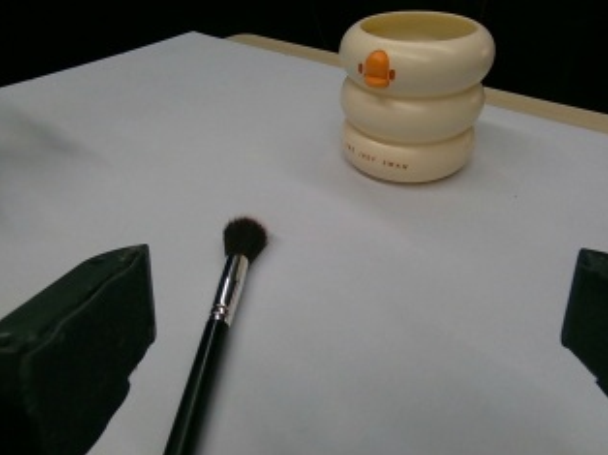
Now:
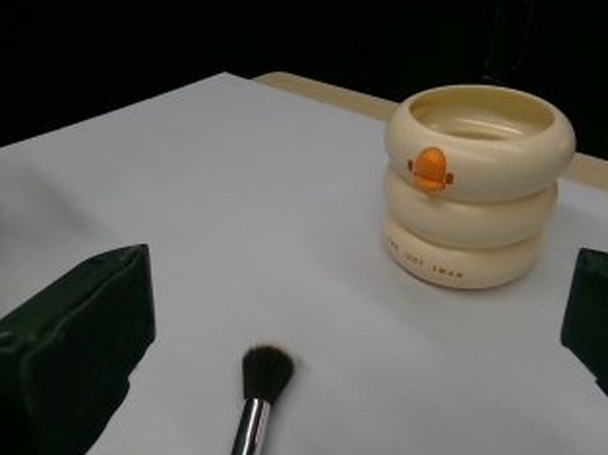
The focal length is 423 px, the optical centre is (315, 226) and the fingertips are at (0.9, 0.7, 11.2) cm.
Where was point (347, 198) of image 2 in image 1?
[311, 125]
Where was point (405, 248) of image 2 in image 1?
[360, 148]
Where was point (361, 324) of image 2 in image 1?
[324, 210]
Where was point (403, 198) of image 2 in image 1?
[357, 102]
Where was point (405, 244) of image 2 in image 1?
[360, 145]
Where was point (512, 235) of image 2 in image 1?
[448, 129]
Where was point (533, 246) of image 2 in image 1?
[466, 143]
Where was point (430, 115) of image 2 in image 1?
[378, 31]
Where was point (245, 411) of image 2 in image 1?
[227, 264]
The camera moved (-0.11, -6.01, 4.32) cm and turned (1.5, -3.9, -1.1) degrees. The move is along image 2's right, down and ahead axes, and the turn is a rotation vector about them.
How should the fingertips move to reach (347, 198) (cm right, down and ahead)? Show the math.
Match in image 1: (311, 125)
Lens distortion: small
Corrected for the turn = (311, 125) rotated by (-1.5, 3.9, 1.1) degrees = (342, 137)
Parallax in y = 137 - 198 = -61 px
Pixels from centre = 137 - 226 = -89 px
Depth = (focal length * move down - pixels from centre * move ahead) / parallax = (423 * (-6.01) - (-89) * 4.32) / (-61) = (-2542.23 - (-384.48)) / (-61) = -2157.75 / (-61) = 35.4 cm
Right of the camera = (x - centre x) * depth / focal length = (347 - 315) * 35.4 / 423 = 2.7 cm
Down from the camera = (y - centre y) * depth / focal length = (198 - 226) * 35.4 / 423 = -2.3 cm
From the fingertips = (right, down, depth) - fingertips = (2.7, -2.3, 35.4) - (0.9, 0.7, 11.2) = (1.8, -3.0, 24.2) cm
Would closing now pinch that exact spot? no
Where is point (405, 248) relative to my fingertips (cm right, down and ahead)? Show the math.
Match in image 1: (360, 148)
Lens distortion: small
Corrected for the turn = (360, 148) rotated by (-1.5, 3.9, 1.1) degrees = (391, 160)
Parallax in y = 160 - 248 = -88 px
Pixels from centre = 160 - 226 = -66 px
Depth = (focal length * move down - pixels from centre * move ahead) / parallax = (423 * (-6.01) - (-66) * 4.32) / (-88) = (-2542.23 - (-285.12)) / (-88) = -2257.11 / (-88) = 25.6 cm
Right of the camera = (x - centre x) * depth / focal length = (405 - 315) * 25.6 / 423 = 5.4 cm
Down from the camera = (y - centre y) * depth / focal length = (248 - 226) * 25.6 / 423 = 1.3 cm
From the fingertips = (right, down, depth) - fingertips = (5.4, 1.3, 25.6) - (0.9, 0.7, 11.2) = (4.5, 0.6, 14.4) cm
Would closing now pinch that exact spot? no
